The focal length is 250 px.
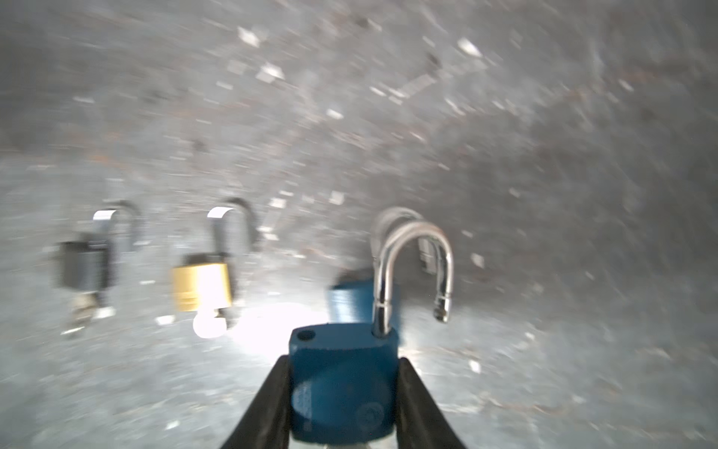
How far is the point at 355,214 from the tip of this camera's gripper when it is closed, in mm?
78

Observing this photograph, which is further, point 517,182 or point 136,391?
point 136,391

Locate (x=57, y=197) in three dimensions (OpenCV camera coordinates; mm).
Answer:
(-210, -19, 184)

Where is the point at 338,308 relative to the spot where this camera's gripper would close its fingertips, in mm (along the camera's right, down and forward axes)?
(-1, -7, 45)

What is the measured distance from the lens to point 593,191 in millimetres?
127

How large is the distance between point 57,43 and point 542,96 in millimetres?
310

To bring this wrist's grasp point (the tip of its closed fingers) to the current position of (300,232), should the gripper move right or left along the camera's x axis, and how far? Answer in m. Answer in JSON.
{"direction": "left", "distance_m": 0.025}

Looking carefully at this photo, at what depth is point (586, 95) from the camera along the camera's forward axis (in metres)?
0.125

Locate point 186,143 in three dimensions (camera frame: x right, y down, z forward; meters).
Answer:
(-0.102, -0.050, 0.163)

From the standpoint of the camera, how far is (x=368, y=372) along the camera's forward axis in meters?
0.078

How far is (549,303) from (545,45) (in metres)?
0.125

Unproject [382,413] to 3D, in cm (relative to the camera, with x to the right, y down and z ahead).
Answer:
(1.0, 4.6, 6.5)

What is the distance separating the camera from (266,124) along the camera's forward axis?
154mm

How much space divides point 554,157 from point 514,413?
0.133 metres

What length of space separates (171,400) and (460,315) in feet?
0.669

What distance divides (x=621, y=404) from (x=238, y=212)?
0.772ft

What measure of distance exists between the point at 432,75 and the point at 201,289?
18.0cm

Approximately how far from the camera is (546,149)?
0.424 ft

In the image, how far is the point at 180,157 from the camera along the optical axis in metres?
0.165

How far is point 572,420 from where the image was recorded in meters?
0.136

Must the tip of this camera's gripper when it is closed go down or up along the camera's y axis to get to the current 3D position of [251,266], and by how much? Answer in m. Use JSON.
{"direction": "up", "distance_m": 0.026}

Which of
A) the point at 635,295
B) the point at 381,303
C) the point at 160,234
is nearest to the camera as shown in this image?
the point at 381,303

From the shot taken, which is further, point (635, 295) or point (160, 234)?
point (160, 234)

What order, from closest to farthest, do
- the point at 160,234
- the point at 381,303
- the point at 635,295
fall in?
the point at 381,303 < the point at 635,295 < the point at 160,234

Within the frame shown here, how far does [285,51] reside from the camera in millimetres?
149

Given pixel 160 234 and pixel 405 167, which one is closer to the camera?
pixel 405 167

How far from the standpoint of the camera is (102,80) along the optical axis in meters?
0.171
